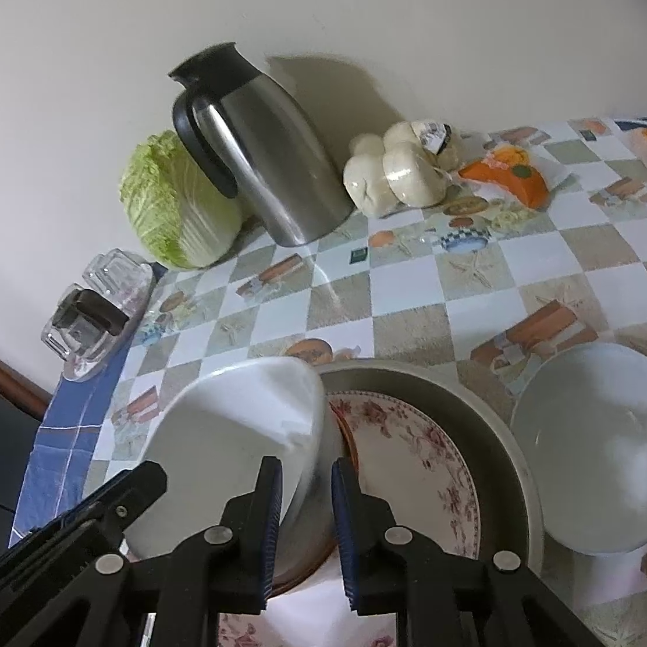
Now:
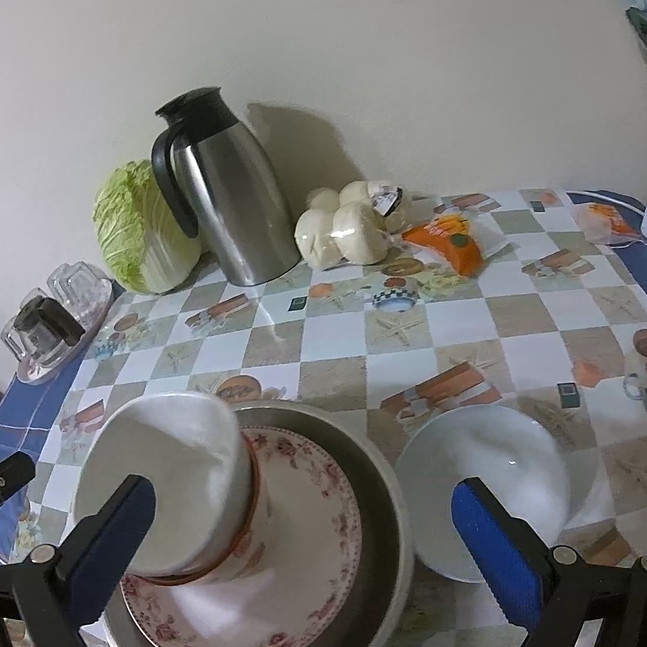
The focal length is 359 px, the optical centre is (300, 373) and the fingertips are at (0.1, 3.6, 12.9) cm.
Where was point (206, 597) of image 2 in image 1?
[298, 599]
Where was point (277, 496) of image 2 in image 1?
[369, 473]
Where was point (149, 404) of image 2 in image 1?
[212, 379]
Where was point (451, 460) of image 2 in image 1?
[565, 410]
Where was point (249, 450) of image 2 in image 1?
[337, 418]
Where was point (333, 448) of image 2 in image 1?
[431, 409]
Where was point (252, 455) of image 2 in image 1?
[342, 424]
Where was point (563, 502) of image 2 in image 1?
out of view
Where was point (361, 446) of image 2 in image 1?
[466, 402]
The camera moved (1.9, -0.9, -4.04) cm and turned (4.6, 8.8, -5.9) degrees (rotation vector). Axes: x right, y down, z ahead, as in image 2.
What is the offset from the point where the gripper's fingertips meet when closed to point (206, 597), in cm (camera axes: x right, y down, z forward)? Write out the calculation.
Same point in image 1: (298, 599)
Lens distortion: too large to triangulate
Estimated depth ≈ 20.6 cm
Right of the camera ≈ -6.5 cm
Down from the camera ≈ 15.5 cm
Offset = (right, down, depth) − fingertips = (-6.5, 15.5, 20.6) − (0.1, 3.6, 12.9) = (-6.6, 11.9, 7.7) cm
Would closing now pinch that exact spot? no
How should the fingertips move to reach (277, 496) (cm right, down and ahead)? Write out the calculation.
Same point in image 1: (369, 473)
Lens distortion: too large to triangulate
Estimated depth ≈ 24.8 cm
Right of the camera ≈ -1.7 cm
Down from the camera ≈ 8.9 cm
Offset = (right, down, depth) − fingertips = (-1.7, 8.9, 24.8) − (0.1, 3.6, 12.9) = (-1.8, 5.3, 11.9) cm
Would closing now pinch that exact spot? no
